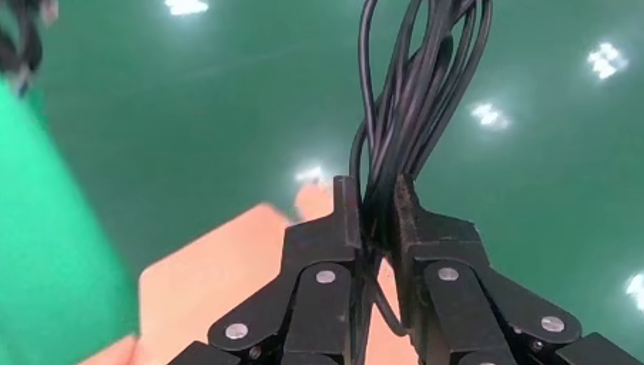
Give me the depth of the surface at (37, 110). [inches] ~26.1 in
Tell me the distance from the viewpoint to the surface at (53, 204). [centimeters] ~59.8 cm
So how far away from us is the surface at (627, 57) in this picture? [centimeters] ~109.1 cm
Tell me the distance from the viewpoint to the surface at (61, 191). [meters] ~0.610 m
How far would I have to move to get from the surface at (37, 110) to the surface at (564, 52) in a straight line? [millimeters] ~810 mm
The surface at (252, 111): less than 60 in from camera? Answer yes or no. yes
